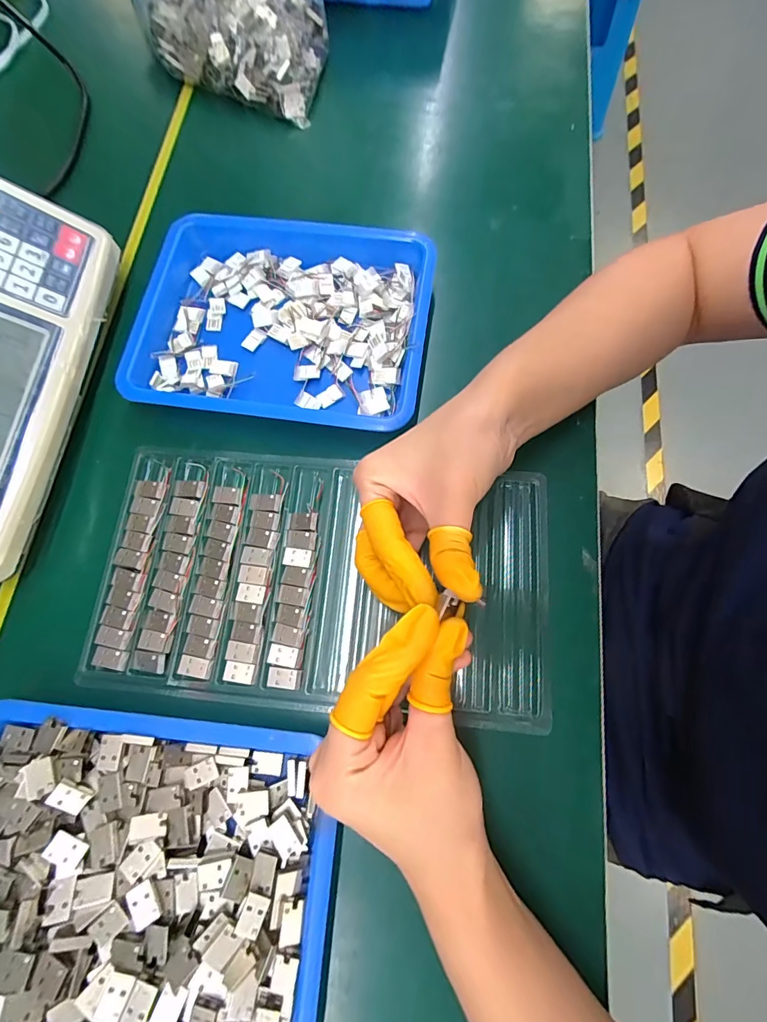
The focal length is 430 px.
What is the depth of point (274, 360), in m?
0.32
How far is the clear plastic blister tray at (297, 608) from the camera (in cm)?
28.3
